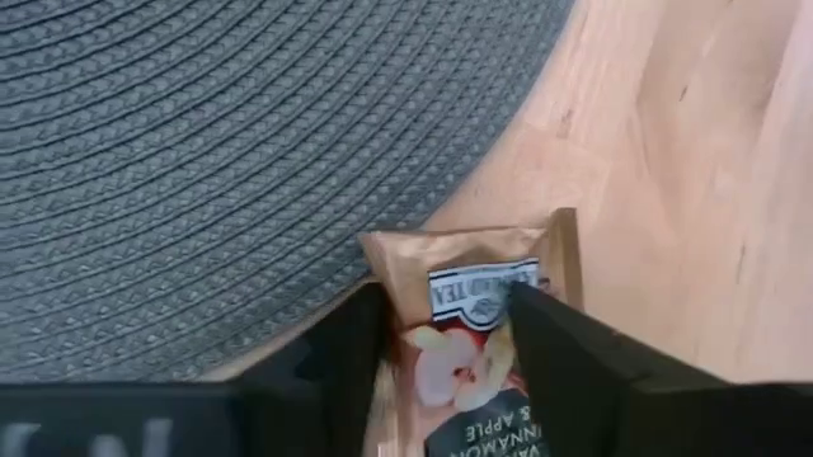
**Is the beige-orange tea packet at pixel (452,385) less than 1 cm from the gripper's fingertips?**
no

